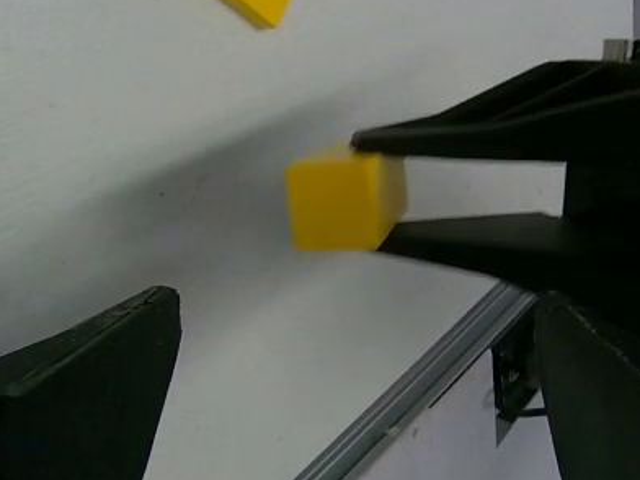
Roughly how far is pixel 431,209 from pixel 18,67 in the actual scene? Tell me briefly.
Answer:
Pixel 431,209 and pixel 18,67 are 28.6 centimeters apart.
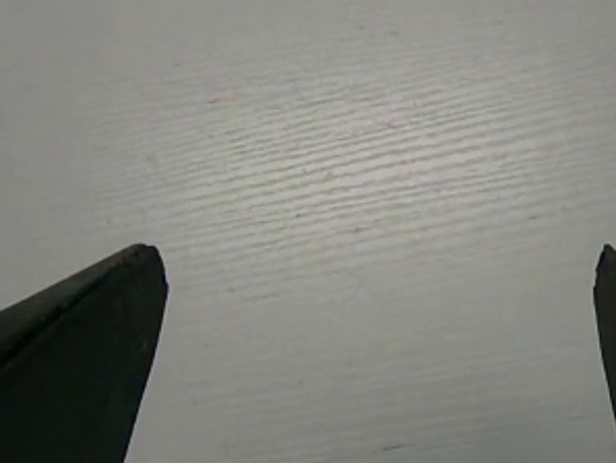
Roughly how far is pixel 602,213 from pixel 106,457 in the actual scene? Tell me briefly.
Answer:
Pixel 602,213 and pixel 106,457 are 21.8 centimeters apart.
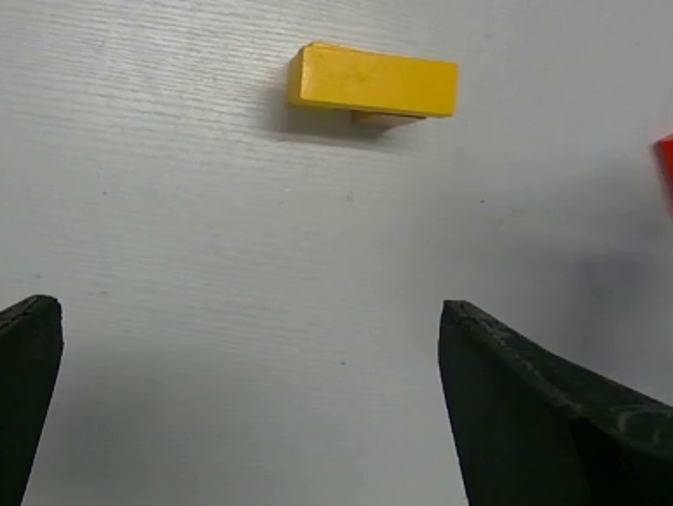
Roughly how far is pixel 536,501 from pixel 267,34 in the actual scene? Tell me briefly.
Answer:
Pixel 536,501 and pixel 267,34 are 31.3 centimeters apart.
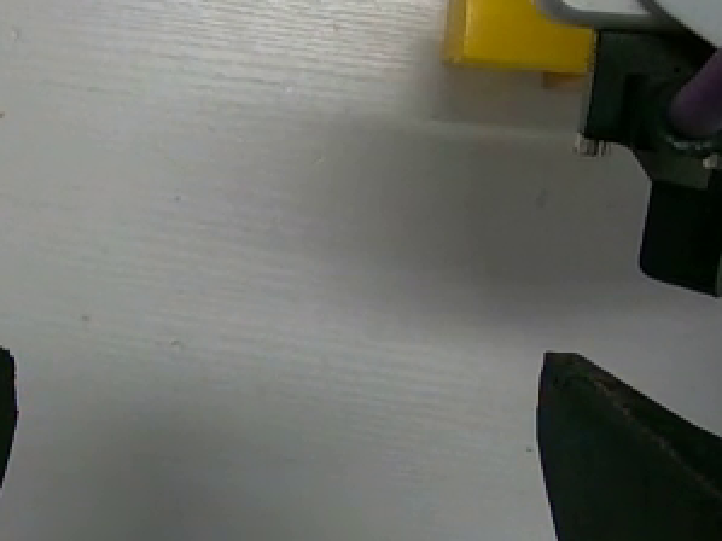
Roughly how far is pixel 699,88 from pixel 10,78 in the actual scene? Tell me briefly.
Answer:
Pixel 699,88 and pixel 10,78 are 26.4 centimeters apart.
